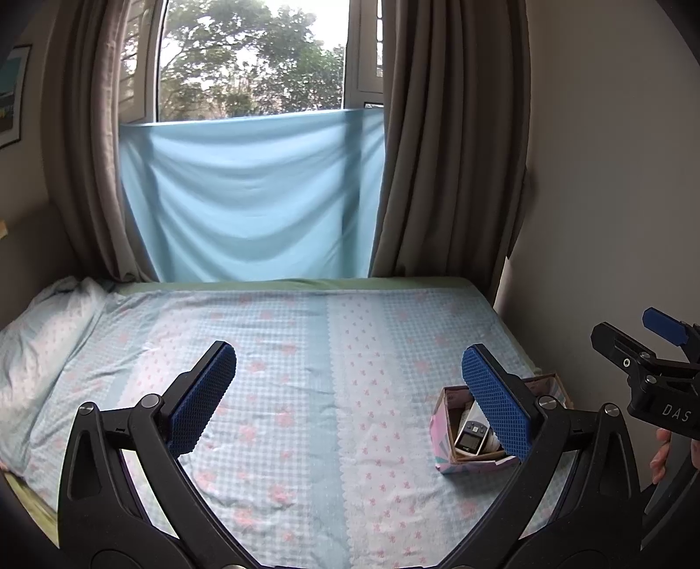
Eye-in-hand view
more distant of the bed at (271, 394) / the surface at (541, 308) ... the surface at (541, 308)
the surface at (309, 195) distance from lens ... 1078 millimetres
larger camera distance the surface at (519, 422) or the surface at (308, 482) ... the surface at (308, 482)
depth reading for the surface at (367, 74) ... 855 millimetres
